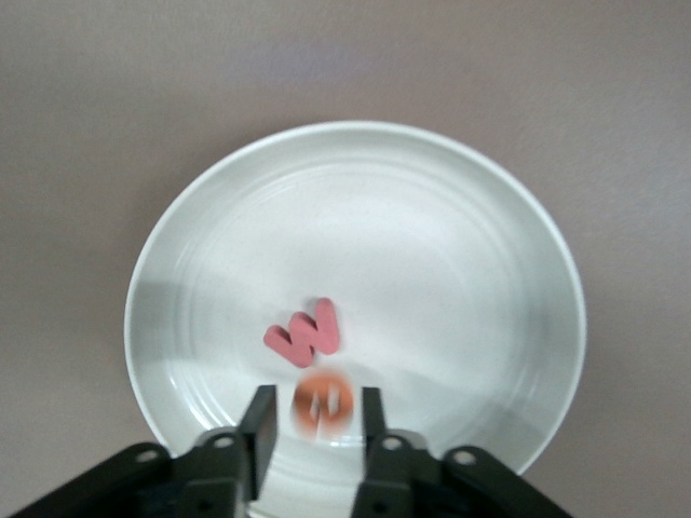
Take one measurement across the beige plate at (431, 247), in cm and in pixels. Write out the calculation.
Actual span: about 19.3 cm
Edges: (129, 371), (573, 259)
Apparent span = sqrt((573 - 129)^2 + (371 - 259)^2) = 458 px
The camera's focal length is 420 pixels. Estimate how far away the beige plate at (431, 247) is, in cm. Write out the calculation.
Distance from the camera = focal length * actual span / apparent span = 420 * 19.3 / 458 = 17.7 cm
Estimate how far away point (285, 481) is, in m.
0.21
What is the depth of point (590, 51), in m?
0.17
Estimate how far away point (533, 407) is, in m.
0.20
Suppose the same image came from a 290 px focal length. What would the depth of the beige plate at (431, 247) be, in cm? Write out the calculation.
Distance from the camera = focal length * actual span / apparent span = 290 * 19.3 / 458 = 12.2 cm
